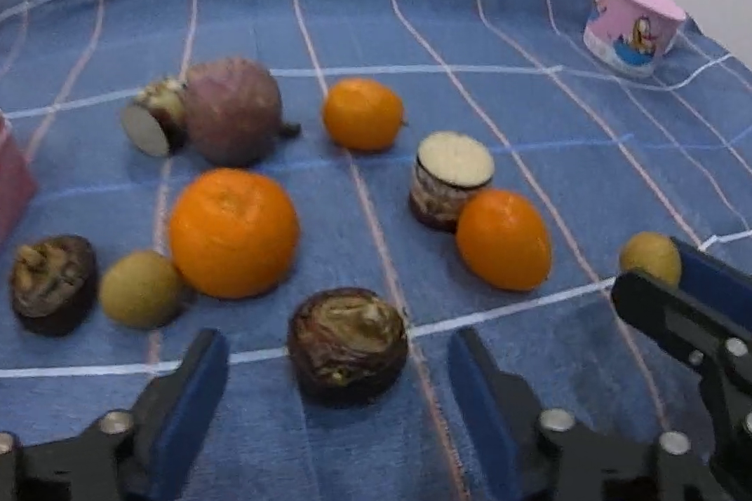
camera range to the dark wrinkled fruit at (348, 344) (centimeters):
11.9
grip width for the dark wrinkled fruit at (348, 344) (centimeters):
3.5
